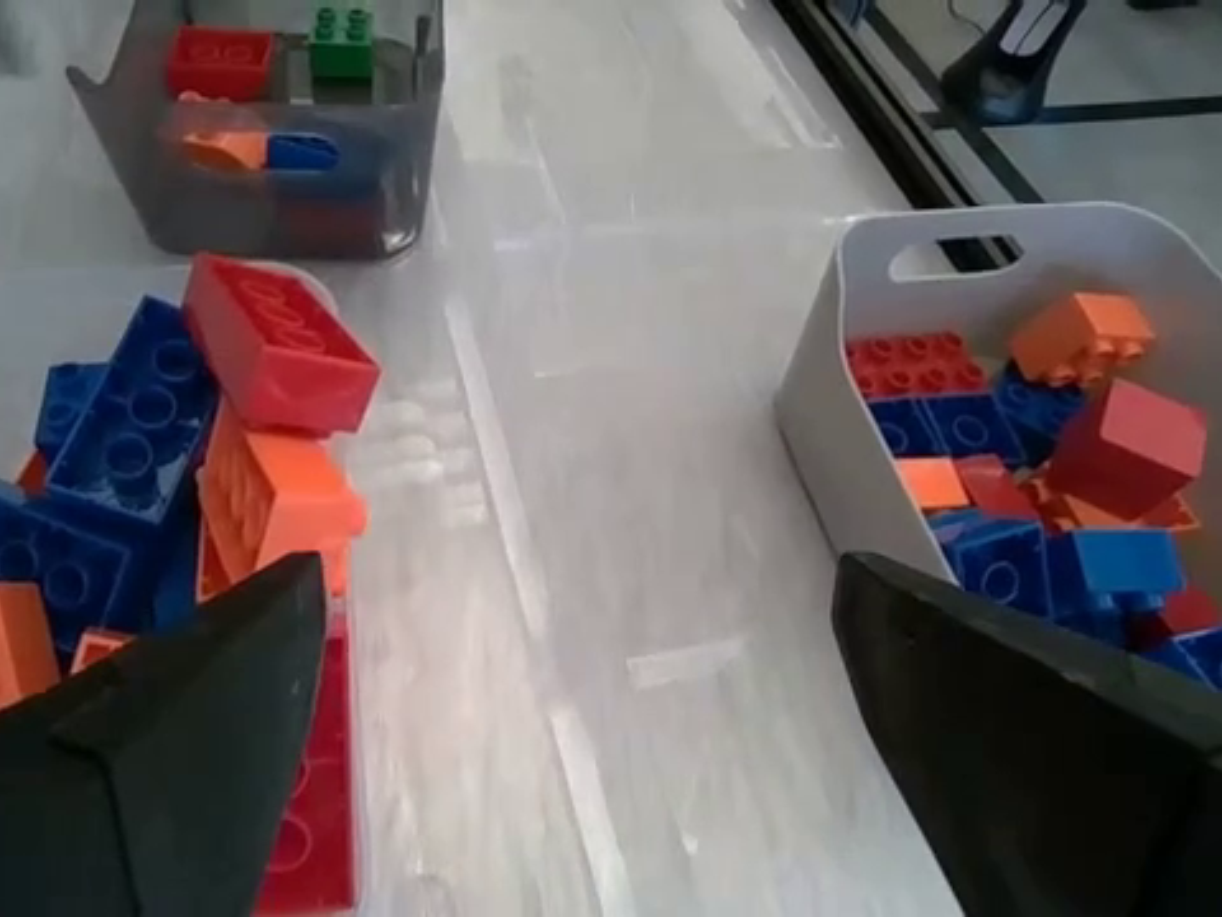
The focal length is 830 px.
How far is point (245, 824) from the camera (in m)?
0.083
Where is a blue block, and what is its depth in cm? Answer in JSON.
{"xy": [123, 469], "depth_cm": 23.0}
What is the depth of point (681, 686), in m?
0.276
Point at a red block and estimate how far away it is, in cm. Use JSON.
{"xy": [1131, 449], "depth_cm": 26.5}
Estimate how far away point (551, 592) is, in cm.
29.1
